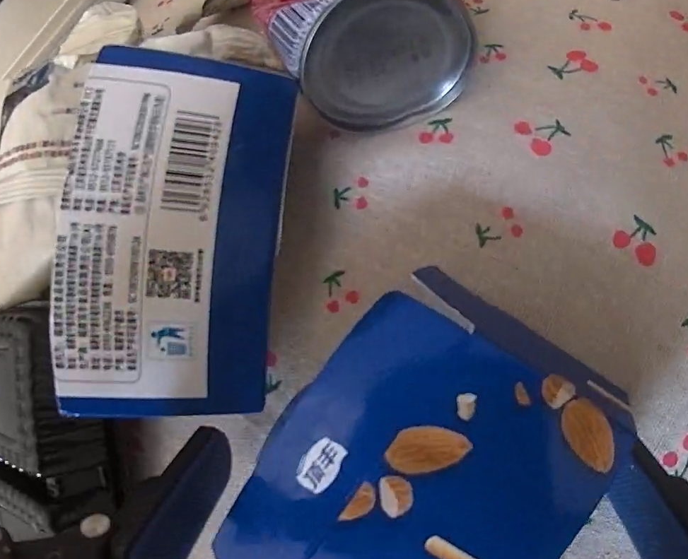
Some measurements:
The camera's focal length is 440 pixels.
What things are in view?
Blue packaging, a can, cherry-patterned cloth, cream crumpled material, a black object and gripper fingers.

The spot at pixel (94,302) is how far from the camera? Measure in millimetres.
89 millimetres

Estimate the camera's range to the blue snack box located at (424,502). Measure in millimetres.
82 millimetres

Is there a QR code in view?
Yes, there is a QR code on the white label.

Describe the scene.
Two blue cardboard pieces of packaging lie on a pale cloth with a red cherry pattern, one showing a white printed label and the other showing pictures of almonds. A can with its metal end facing the camera is at the top, with cream-coloured crumpled material and a black object on the left. Dark gripper fingers reach in from the bottom corners.

